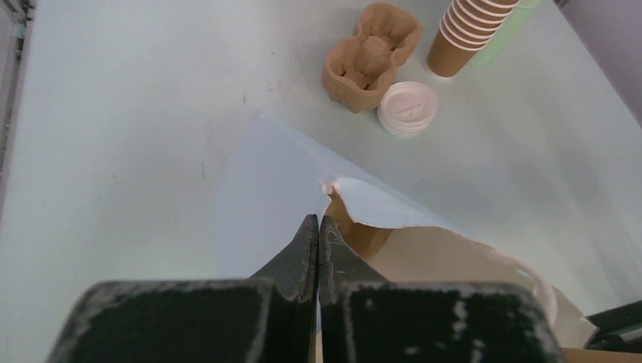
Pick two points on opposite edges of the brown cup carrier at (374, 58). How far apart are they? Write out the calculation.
Actual size ≈ 9.9 cm
Edge pixels: (344, 39), (395, 72)
Size in pixels = √((395 - 344)² + (72 - 39)²) = 61 px
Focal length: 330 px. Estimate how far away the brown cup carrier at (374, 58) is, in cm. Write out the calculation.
Depth = focal length × actual size / size in pixels = 330 × 9.9 / 61 = 53.6 cm
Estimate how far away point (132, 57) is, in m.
0.535
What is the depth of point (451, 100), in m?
0.608
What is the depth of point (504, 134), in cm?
59.6
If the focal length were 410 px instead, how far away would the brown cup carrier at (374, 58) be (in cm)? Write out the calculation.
Depth = focal length × actual size / size in pixels = 410 × 9.9 / 61 = 66.5 cm
